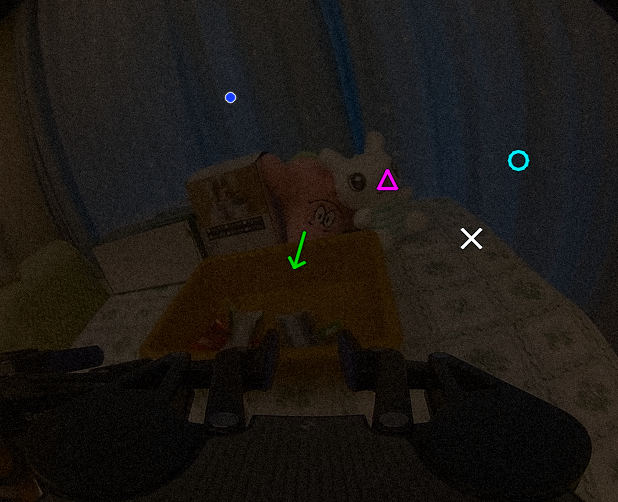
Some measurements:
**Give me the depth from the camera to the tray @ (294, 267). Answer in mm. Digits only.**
416

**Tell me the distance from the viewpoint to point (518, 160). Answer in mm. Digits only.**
548

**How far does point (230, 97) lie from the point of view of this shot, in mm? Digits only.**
643

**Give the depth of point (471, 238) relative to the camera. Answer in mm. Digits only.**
436

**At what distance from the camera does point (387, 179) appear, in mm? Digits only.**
427

